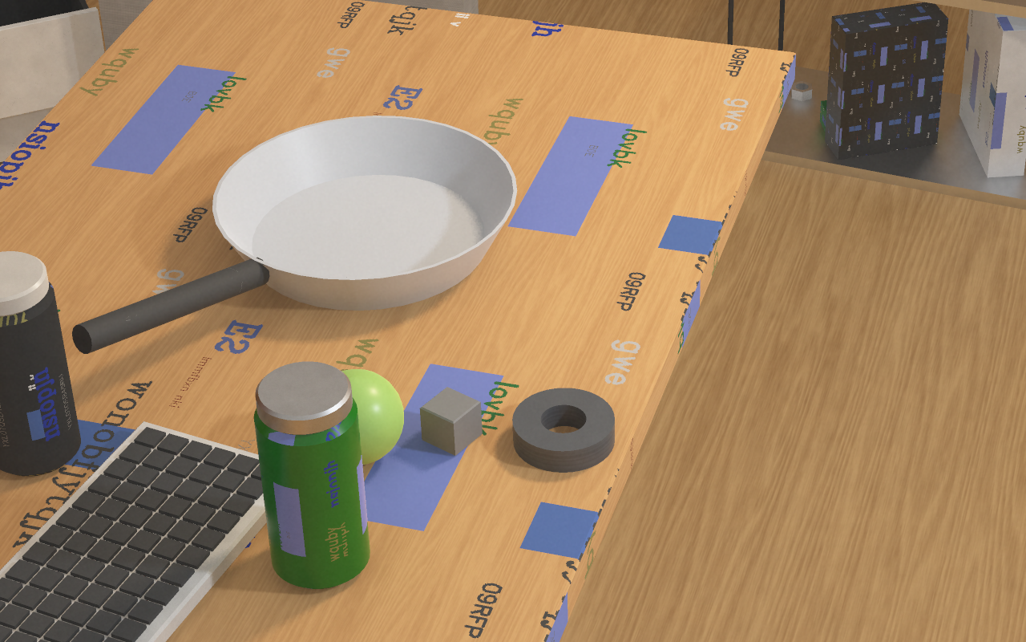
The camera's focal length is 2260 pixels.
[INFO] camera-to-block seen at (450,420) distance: 5 feet.
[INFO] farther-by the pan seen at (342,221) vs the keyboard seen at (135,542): 1 foot.
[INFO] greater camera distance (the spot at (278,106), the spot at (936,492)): The spot at (936,492).
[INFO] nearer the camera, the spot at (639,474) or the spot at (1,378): The spot at (1,378).
